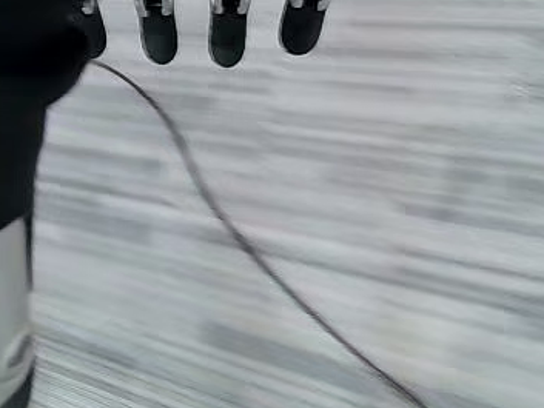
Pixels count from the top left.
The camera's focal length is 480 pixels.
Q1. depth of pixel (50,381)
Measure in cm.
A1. Maybe 66.5 centimetres.

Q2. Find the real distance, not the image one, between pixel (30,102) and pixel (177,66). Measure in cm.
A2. 69.5 centimetres

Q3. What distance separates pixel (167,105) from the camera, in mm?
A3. Approximately 703 millimetres.

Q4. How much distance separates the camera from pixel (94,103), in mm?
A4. 722 millimetres from the camera.

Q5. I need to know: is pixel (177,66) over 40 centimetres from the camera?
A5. yes

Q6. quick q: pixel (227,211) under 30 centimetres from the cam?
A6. no

